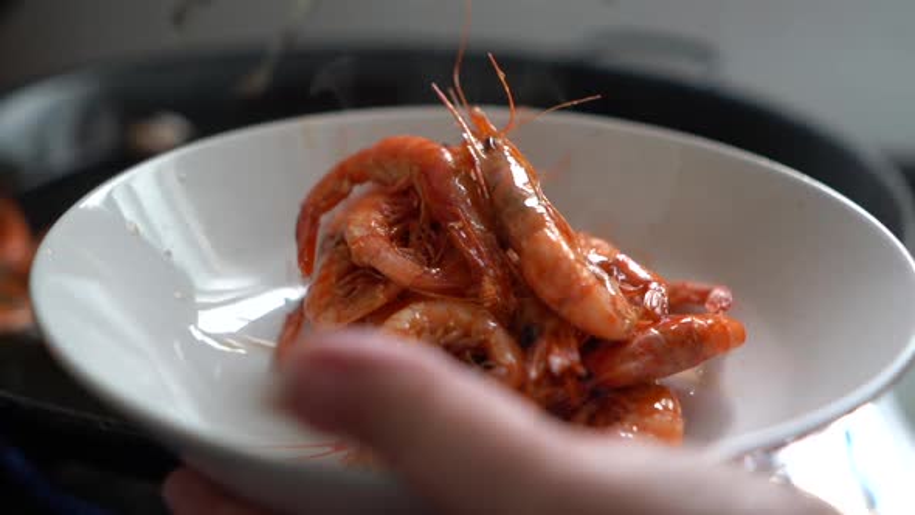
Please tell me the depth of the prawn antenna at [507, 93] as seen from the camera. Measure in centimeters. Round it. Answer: The depth is 38 cm.
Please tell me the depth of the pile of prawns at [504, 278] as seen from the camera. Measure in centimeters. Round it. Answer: The depth is 33 cm.
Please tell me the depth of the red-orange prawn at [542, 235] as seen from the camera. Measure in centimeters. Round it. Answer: The depth is 32 cm.
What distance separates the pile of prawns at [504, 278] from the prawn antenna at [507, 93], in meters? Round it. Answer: The distance is about 0.07 m.
